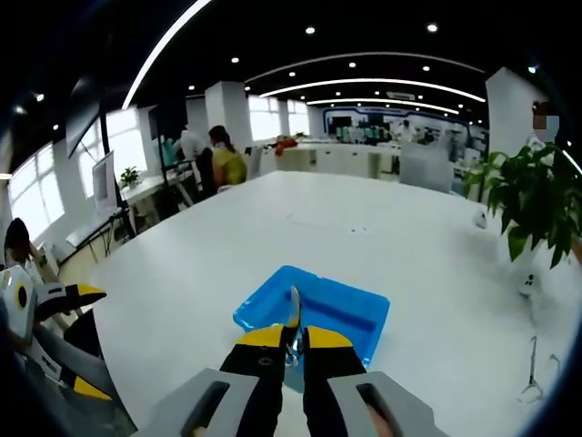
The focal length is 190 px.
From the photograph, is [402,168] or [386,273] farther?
[402,168]

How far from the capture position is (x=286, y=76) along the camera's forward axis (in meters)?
3.50

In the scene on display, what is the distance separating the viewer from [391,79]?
9.424 feet

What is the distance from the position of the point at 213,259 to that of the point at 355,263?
31.4cm

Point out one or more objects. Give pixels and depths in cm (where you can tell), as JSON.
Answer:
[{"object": "blue container", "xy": [319, 306], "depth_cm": 27.9}, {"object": "potted plant", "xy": [527, 201]}, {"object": "cable", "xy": [533, 365]}, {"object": "tweezers", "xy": [295, 308]}]

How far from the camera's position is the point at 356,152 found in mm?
2335

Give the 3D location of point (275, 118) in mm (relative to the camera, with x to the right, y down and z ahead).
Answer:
(-562, -3569, 5323)

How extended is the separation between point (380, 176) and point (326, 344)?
11.673 feet

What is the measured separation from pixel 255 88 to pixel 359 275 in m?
5.57

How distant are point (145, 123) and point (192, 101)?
4.003ft

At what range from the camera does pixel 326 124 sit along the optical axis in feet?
17.41

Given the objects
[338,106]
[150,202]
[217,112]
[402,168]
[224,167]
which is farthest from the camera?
[338,106]

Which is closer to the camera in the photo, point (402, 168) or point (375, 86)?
point (402, 168)

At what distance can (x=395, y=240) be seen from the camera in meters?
0.42

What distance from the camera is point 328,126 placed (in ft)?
16.89

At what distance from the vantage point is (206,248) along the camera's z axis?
0.46 m

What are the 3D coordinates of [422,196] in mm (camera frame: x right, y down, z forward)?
(551, -152, 682)

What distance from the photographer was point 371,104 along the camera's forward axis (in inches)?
177.39
